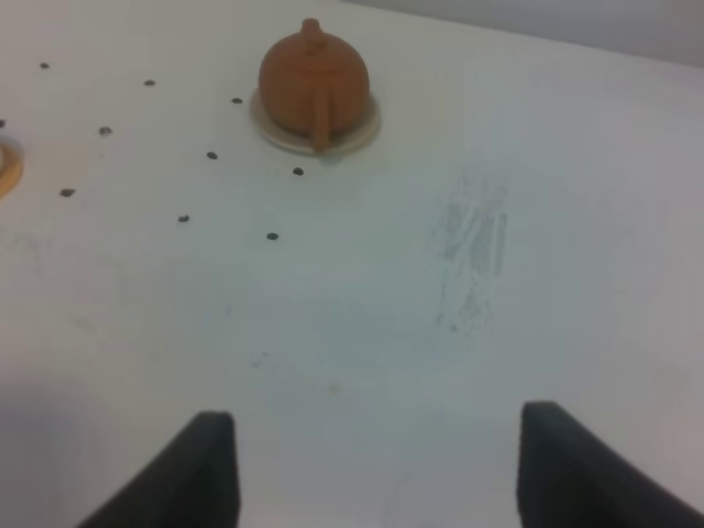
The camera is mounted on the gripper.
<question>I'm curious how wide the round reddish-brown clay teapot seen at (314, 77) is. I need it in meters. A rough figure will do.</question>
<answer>0.09 metres</answer>
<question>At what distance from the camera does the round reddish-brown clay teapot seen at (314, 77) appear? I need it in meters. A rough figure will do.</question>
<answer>0.50 metres</answer>
